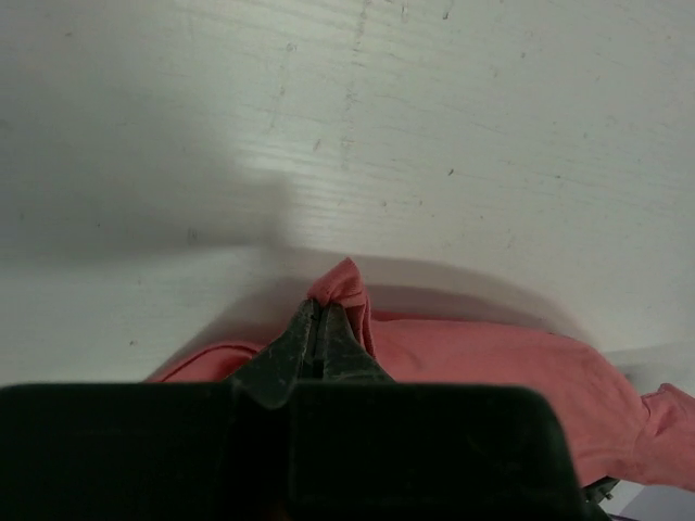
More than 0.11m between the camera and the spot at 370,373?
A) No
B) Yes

A

